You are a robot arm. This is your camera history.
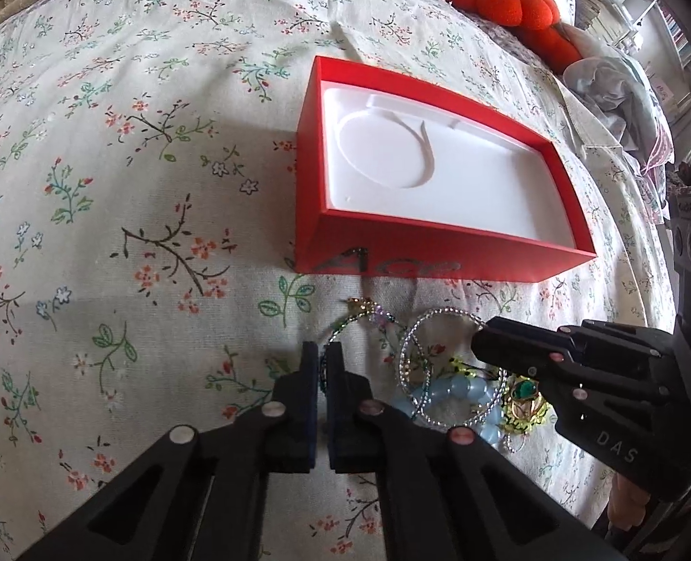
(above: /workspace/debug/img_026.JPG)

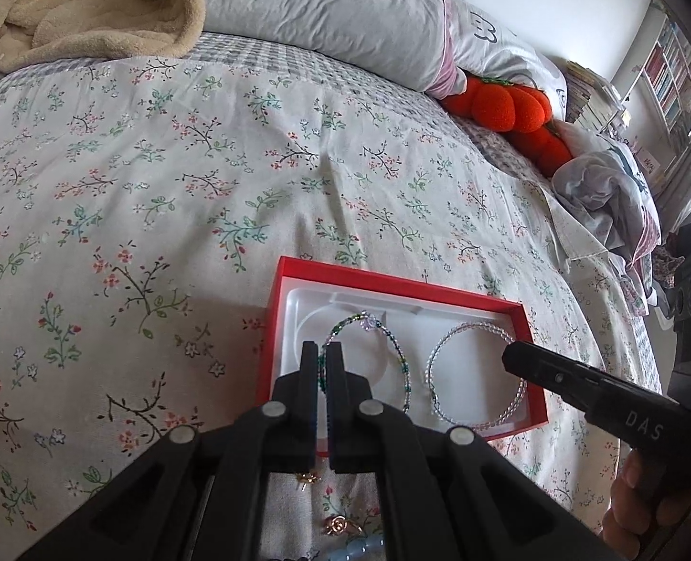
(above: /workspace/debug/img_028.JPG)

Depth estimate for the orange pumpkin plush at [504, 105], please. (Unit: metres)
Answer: About 0.573m.
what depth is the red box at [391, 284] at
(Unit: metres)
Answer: About 0.164m.
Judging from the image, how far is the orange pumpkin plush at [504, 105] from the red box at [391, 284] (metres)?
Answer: About 0.720m.
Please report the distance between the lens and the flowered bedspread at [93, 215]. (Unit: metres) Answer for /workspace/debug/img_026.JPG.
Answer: About 0.101m.
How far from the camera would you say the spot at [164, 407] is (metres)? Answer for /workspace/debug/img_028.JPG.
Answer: About 0.123m.
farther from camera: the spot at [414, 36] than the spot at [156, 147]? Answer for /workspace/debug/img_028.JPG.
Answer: Yes.
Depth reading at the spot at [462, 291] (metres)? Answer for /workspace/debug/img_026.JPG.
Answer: About 0.160m.
